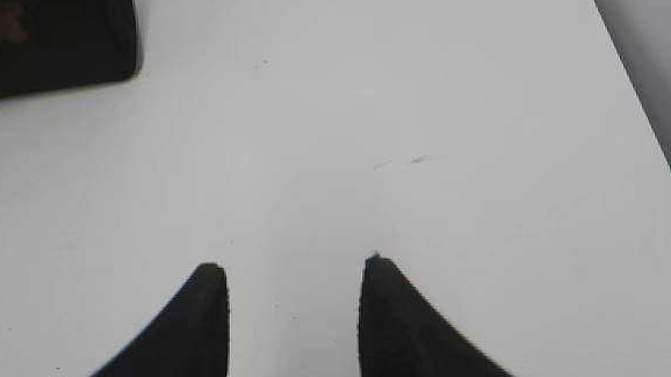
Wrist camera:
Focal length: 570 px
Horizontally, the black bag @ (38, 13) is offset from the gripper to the left.
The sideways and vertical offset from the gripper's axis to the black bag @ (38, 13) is 0.14 m left and 0.03 m up.
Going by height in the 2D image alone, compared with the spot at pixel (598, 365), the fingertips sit higher.
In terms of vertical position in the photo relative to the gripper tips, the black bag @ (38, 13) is further up.
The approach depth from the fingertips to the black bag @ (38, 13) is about 0.25 m.
